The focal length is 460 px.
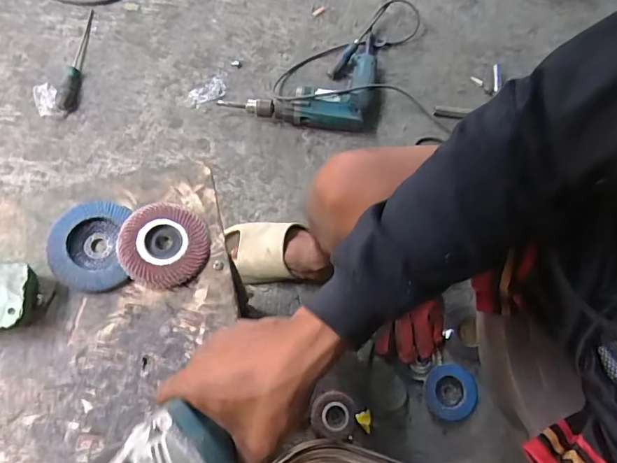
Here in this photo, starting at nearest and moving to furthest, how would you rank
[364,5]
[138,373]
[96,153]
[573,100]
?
[573,100] → [138,373] → [96,153] → [364,5]

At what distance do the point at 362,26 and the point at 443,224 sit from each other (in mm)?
1013

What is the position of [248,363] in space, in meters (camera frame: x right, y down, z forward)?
(-0.043, 0.094, 0.326)

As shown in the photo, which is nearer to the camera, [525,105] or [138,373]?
[525,105]

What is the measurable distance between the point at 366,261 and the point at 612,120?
0.18 metres

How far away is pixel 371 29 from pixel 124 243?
3.017 ft

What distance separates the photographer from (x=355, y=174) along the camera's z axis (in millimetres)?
404

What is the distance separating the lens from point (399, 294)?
0.33 m

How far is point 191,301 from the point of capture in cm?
47.2

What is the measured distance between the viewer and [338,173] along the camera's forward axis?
410 millimetres

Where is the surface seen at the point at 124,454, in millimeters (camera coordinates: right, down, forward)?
(-129, 156, 319)

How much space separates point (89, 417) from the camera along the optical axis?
431 millimetres

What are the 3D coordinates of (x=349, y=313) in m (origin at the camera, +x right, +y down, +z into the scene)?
(0.029, 0.059, 0.325)

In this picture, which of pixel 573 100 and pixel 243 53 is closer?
pixel 573 100

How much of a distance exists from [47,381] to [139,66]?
0.86 metres

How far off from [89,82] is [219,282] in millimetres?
835

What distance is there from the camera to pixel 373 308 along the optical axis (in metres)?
0.33

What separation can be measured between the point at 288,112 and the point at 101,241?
0.61 metres

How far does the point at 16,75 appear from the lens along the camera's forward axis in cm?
107.8

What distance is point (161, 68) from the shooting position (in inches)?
42.88

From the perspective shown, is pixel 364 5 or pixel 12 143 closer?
pixel 12 143

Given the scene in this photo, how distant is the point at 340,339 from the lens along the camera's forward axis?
32.2 cm

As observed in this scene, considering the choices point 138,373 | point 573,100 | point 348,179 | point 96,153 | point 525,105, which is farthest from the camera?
point 96,153
